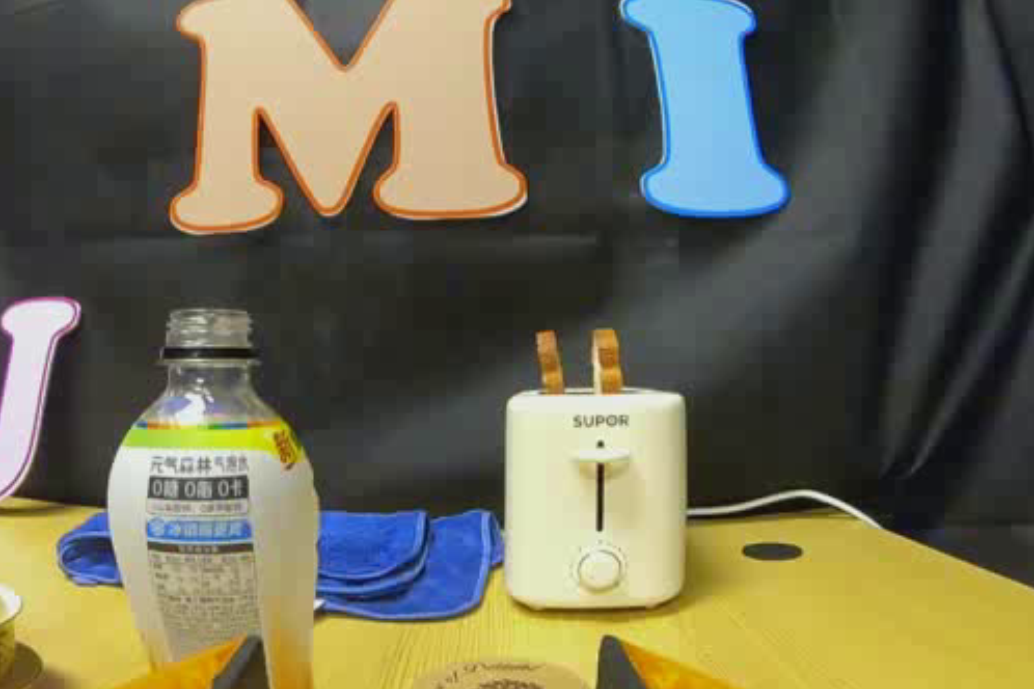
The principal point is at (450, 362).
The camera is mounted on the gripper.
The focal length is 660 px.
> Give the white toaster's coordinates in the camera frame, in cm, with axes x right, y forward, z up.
(10.2, 42.8, -10.3)
